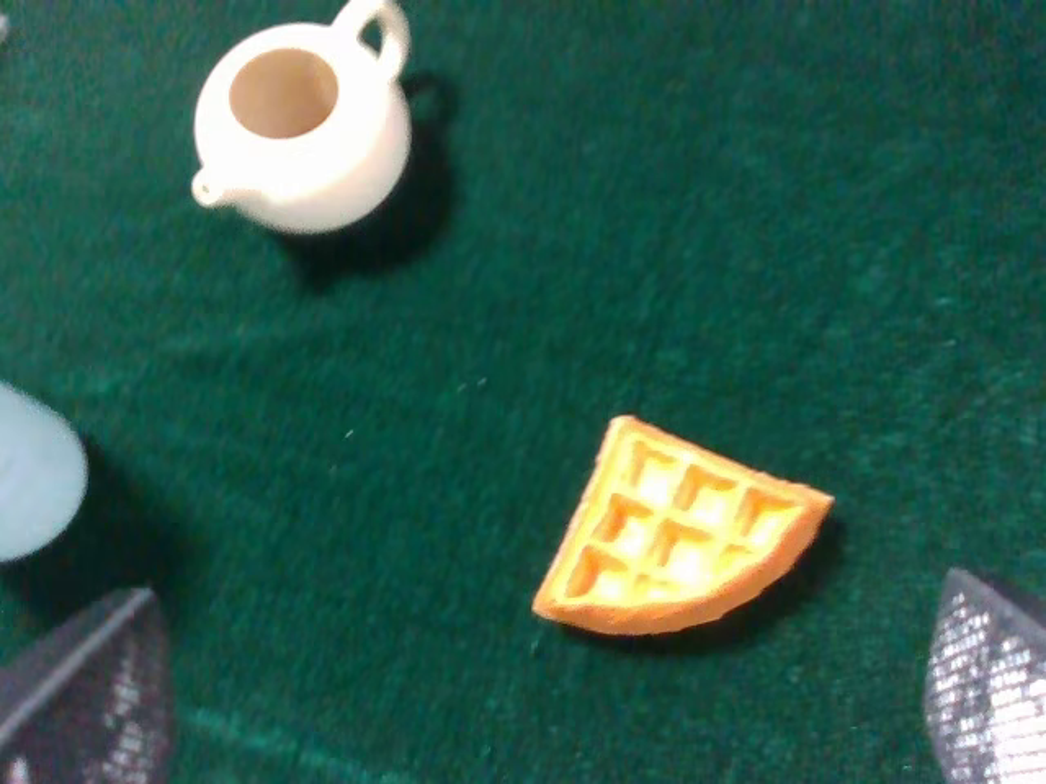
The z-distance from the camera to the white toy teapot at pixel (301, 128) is 17.4 inches.
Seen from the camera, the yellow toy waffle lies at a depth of 14.4 inches.
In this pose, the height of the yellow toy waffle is 1.5 inches.
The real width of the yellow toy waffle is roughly 2.9 inches.
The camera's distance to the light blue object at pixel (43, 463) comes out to 15.2 inches.
